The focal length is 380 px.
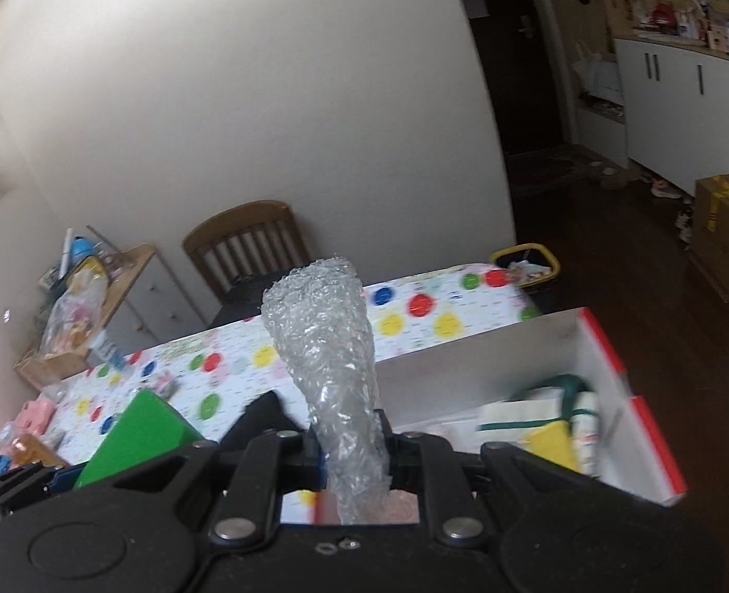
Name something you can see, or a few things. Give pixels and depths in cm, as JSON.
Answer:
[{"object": "red-and-white box", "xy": [592, 354], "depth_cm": 32.3}]

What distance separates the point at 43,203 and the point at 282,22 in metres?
1.12

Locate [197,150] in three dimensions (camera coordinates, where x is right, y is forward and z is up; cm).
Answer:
(-54.0, 112.3, 49.0)

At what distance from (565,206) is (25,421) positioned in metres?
2.63

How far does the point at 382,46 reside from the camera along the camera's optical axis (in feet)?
3.24

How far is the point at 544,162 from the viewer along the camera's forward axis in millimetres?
2486

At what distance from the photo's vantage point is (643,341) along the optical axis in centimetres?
117.2

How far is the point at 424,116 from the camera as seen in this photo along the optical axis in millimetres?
1124

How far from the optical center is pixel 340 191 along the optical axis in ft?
4.12

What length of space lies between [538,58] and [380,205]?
217.3 centimetres

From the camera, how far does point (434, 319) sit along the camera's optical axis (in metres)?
0.55

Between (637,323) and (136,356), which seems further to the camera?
(637,323)

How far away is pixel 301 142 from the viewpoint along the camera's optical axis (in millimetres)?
1152

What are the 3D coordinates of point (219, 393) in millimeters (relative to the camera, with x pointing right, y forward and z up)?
(-232, 575, -153)

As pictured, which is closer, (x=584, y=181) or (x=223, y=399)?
(x=223, y=399)

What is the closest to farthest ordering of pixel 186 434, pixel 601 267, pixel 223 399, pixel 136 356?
pixel 186 434 < pixel 223 399 < pixel 136 356 < pixel 601 267

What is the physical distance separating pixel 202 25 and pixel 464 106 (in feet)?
2.82

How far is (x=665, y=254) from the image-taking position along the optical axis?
57.33 inches
